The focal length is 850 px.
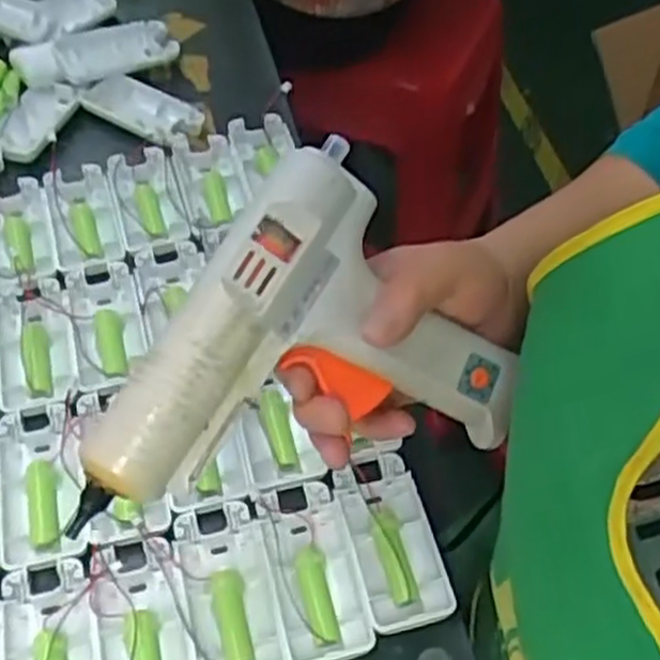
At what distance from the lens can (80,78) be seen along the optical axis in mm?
707

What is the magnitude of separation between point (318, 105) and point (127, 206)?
624mm

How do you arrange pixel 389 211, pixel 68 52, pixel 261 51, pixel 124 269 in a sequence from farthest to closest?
pixel 389 211 > pixel 261 51 > pixel 68 52 > pixel 124 269

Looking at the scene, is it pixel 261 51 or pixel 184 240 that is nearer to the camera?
pixel 184 240

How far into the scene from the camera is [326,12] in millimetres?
1011

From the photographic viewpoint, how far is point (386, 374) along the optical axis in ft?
1.32

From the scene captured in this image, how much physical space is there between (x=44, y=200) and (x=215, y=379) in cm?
32.8

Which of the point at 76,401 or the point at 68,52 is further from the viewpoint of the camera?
the point at 68,52

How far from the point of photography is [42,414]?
51.3 centimetres

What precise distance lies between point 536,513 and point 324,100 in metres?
0.93

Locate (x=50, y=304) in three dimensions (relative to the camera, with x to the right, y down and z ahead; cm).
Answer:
(-18.3, -1.7, 56.0)

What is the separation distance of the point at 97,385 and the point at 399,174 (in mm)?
859

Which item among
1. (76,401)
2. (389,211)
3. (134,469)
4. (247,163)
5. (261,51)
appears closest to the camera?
(134,469)

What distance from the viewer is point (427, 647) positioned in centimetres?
44.3

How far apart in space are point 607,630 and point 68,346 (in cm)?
37.1

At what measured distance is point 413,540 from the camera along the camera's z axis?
1.539 feet

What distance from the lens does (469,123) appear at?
1.20 meters

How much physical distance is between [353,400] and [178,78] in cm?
43.3

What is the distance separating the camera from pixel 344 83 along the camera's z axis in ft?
3.73

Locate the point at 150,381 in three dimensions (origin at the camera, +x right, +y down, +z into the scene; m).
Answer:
(-0.075, 0.021, 0.355)

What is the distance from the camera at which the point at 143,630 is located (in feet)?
1.42

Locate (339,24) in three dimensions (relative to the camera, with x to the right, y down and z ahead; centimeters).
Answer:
(1.2, -39.1, 108.3)
